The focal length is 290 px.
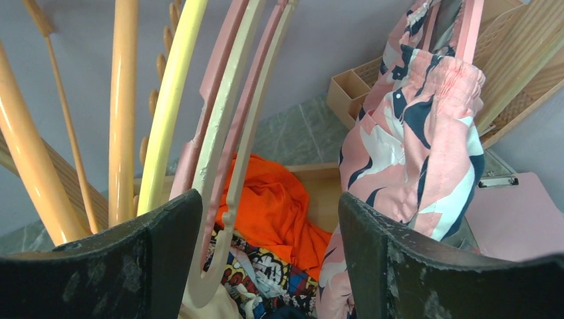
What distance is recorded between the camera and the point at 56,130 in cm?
47.6

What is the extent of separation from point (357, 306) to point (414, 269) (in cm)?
5.5

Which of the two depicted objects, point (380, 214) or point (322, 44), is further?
point (322, 44)

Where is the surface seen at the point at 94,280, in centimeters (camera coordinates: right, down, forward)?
(-4.2, 2.7, 6.3)

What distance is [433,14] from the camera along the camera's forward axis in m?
0.32

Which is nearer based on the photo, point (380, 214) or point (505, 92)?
point (380, 214)

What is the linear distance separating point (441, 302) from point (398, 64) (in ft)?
0.98

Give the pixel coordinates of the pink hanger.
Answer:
[212,93]

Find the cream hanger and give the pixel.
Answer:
(203, 289)

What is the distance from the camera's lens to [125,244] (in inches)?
3.05

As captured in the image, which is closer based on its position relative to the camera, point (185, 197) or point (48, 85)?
point (185, 197)

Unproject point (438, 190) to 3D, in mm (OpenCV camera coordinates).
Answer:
(91, 17, 164)

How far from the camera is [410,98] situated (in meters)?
0.24

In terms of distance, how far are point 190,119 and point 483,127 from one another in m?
0.52

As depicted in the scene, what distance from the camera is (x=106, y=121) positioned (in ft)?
1.68

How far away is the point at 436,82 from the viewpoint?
0.19 meters

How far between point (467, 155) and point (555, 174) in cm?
70.9

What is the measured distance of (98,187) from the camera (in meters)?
0.62

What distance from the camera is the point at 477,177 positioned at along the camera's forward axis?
0.621 ft
